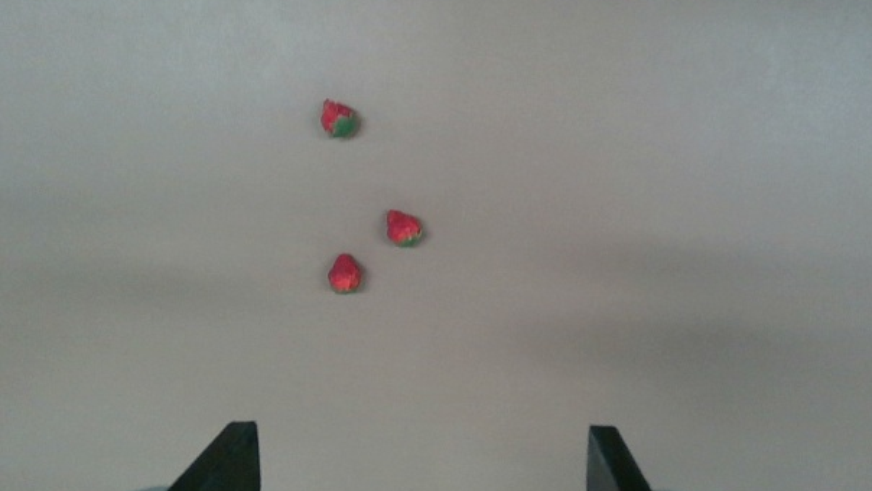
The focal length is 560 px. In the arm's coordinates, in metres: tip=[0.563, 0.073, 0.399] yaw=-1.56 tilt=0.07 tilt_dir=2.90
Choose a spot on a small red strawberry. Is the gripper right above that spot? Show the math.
Small red strawberry: pixel (344, 276)
Where the gripper would land: (458, 220)
Gap right in the image ≈ -0.111 m
Gap up in the image ≈ -0.050 m
Image right, in the arm's axes = (cos(yaw), sin(yaw)) = (cos(-1.56), sin(-1.56)) = (0.011, -1.000)
Image up, in the arm's axes = (-sin(yaw), cos(yaw)) = (1.000, 0.011)
Move = gap right * image right + gap up * image up = -0.111 * (0.011, -1.000) + (-0.050) * (1.000, 0.011) = (-0.051, 0.110) m
Target = tip + move = (0.563, 0.073) + (-0.051, 0.110) = (0.512, 0.183) m
Distance to move = sqrt((-0.051)^2 + 0.110^2) = 0.121 m
Lined up (within 0.02 m)? 0.121 >= 0.02, so no
